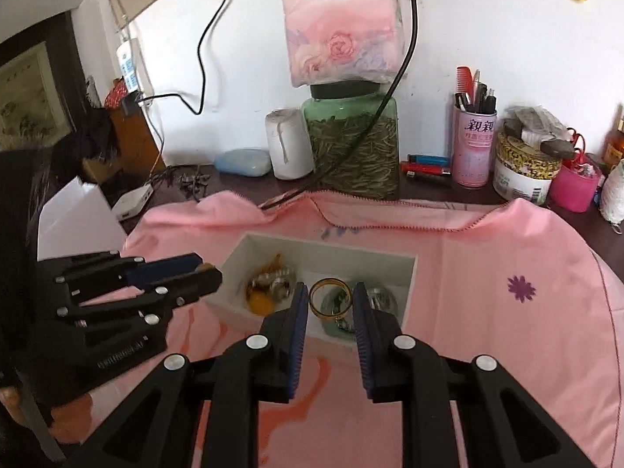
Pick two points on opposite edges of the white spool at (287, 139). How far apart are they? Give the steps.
Real size ≈ 12.2 cm
Endpoints: (281, 109), (296, 179)
Apparent size = √((296 - 281)² + (179 - 109)²) = 72 px
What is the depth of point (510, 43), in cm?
25.1
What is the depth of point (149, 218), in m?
0.386
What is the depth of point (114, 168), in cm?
188.9
